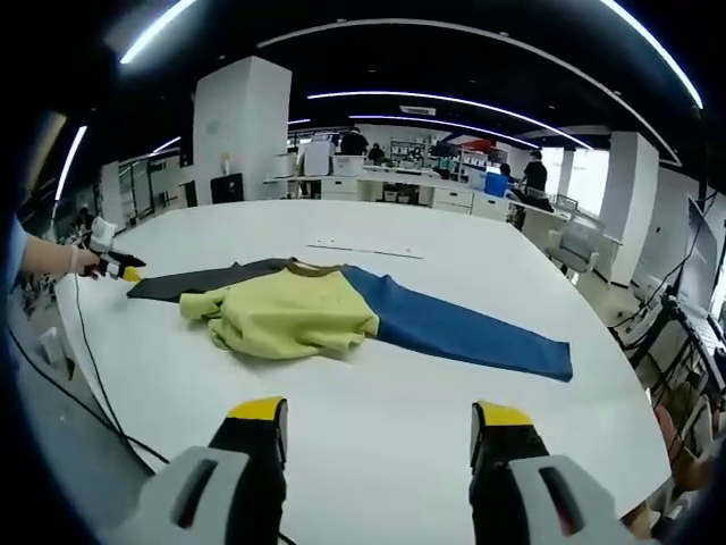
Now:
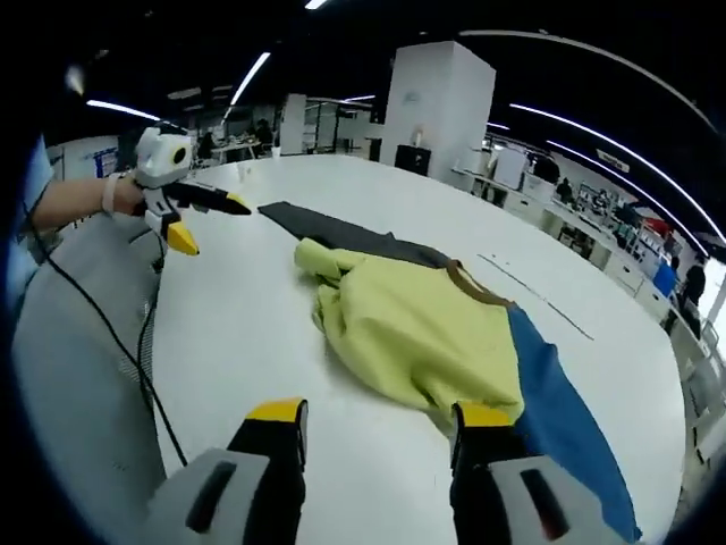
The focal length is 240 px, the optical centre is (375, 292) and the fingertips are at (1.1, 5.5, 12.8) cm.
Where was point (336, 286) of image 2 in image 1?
[219, 316]
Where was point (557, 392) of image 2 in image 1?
[403, 300]
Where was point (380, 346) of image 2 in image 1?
[268, 331]
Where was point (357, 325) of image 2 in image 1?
[248, 324]
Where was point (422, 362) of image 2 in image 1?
[297, 326]
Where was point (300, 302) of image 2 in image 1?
[199, 339]
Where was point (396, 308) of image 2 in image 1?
[266, 306]
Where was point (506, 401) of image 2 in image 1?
[364, 319]
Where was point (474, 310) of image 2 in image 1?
[317, 283]
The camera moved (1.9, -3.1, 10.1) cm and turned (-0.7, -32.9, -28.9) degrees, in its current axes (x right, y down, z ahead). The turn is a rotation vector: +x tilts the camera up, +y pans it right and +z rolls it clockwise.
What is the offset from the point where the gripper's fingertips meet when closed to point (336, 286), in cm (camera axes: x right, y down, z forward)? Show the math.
In image 1: (219, 316)
Lens distortion: too large to triangulate
Estimated depth ~ 29.7 cm
Right of the camera = (x - centre x) * depth / focal length = (336 - 375) * 29.7 / 240 = -4.8 cm
Down from the camera = (y - centre y) * depth / focal length = (286 - 292) * 29.7 / 240 = -0.7 cm
From the fingertips = (right, down, depth) - fingertips = (-4.8, -0.7, 29.7) - (1.1, 5.5, 12.8) = (-5.9, -6.2, 16.9) cm
Is that point where the fingertips would close? no
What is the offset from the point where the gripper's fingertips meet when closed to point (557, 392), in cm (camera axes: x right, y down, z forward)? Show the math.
In image 1: (403, 300)
Lens distortion: too large to triangulate
Estimated depth ~ 19.7 cm
Right of the camera ~ 20.7 cm
Down from the camera ~ 11.4 cm
From the fingertips = (right, down, depth) - fingertips = (20.7, 11.4, 19.7) - (1.1, 5.5, 12.8) = (19.6, 5.9, 6.9) cm
Is that point where the fingertips would close? no
